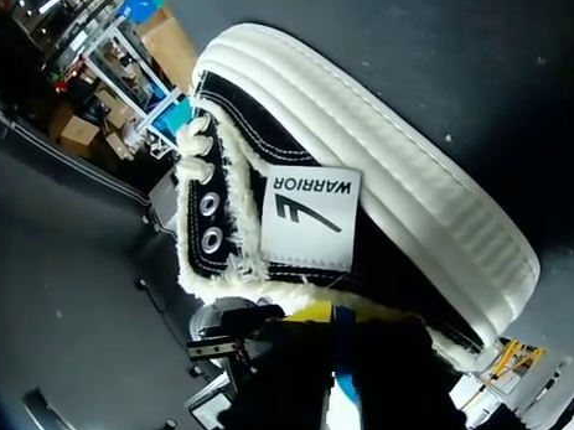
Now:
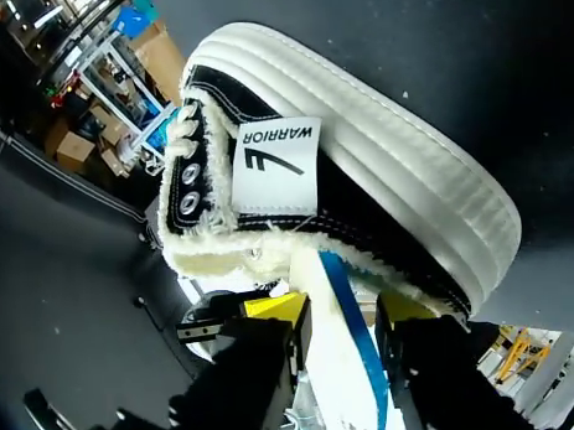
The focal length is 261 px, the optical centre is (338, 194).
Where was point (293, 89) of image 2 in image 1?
[326, 125]
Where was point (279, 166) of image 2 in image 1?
[315, 220]
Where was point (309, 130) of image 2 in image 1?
[348, 185]
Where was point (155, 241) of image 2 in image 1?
[159, 223]
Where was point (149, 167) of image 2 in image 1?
[154, 150]
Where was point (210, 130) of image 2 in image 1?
[228, 157]
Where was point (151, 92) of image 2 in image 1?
[158, 75]
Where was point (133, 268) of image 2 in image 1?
[136, 250]
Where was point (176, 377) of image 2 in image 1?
[176, 361]
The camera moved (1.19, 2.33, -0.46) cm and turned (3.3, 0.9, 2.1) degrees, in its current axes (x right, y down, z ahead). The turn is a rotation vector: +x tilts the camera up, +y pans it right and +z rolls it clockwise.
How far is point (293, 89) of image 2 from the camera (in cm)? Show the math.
Same point in image 1: (326, 125)
Lens distortion: too large to triangulate
Depth: about 10.0 cm
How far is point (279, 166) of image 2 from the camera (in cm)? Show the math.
Same point in image 1: (315, 220)
Lens distortion: small
Corrected for the turn = (315, 220) rotated by (-3.3, -0.9, -2.1) degrees = (312, 236)
Parallax in y = 236 - 166 = 70 px
Pixels from centre = 236 - 194 = 42 px
Depth = (focal length * move down - pixels from centre * move ahead) / parallax = (261 * 2.33 - 42 * (-0.46)) / 70 = (608.13 - (-19.32)) / 70 = 627.45 / 70 = 9.0 cm
